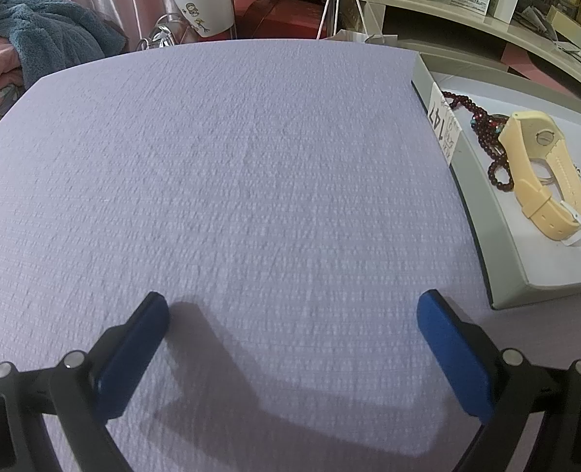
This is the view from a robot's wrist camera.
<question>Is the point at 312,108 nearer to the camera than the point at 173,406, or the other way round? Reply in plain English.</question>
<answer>In the depth comparison of the point at 173,406 and the point at 312,108, the closer one is the point at 173,406.</answer>
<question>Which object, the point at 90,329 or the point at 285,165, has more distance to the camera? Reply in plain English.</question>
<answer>In this photo, of the point at 90,329 and the point at 285,165, the more distant one is the point at 285,165.</answer>
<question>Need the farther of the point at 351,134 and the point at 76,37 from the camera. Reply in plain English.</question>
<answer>Checking the point at 351,134 against the point at 76,37, the farther from the camera turns out to be the point at 76,37.</answer>
